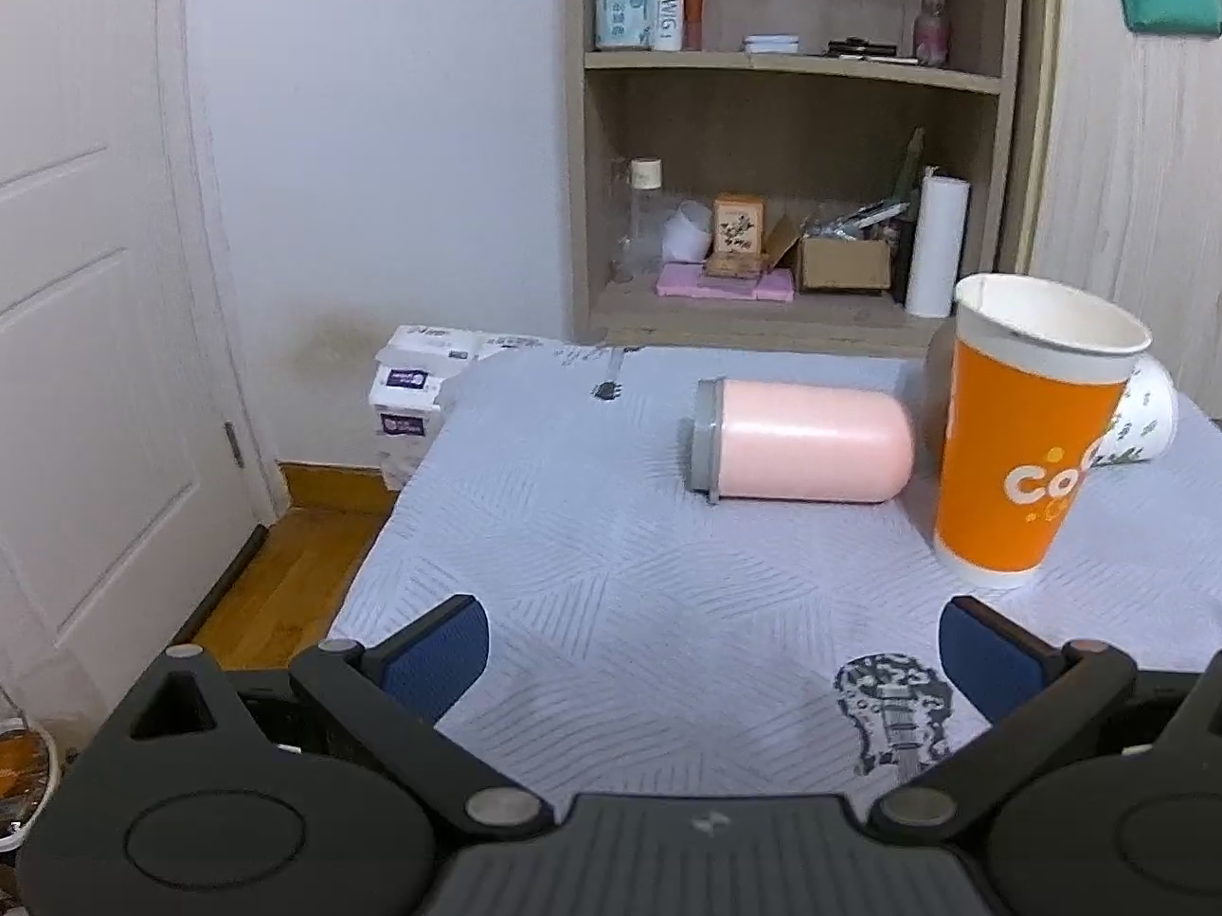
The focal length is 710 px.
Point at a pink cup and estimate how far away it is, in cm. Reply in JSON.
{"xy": [807, 442], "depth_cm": 35.7}
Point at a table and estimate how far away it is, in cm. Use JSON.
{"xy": [660, 592], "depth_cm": 31.8}
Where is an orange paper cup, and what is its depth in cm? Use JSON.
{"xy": [1025, 440], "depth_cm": 27.6}
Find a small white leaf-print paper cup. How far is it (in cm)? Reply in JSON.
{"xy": [1141, 417], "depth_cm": 39.4}
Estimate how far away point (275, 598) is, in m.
1.266
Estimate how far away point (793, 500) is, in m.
0.379
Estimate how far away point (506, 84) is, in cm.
101.6
